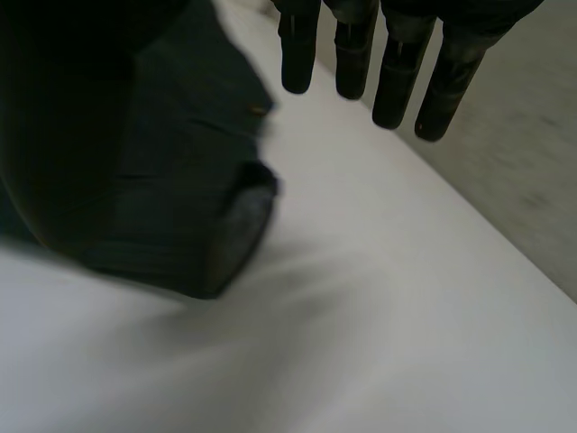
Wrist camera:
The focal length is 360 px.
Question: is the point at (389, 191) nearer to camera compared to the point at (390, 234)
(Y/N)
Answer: N.

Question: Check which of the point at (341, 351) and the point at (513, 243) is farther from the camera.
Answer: The point at (513, 243) lies farther out.

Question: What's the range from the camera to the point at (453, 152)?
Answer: Close to 0.632 metres.

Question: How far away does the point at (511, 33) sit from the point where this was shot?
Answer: The point at (511, 33) sits about 0.558 metres away.

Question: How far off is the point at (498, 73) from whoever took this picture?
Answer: Around 0.574 metres.

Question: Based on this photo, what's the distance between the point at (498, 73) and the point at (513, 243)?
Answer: The distance is about 0.278 metres.

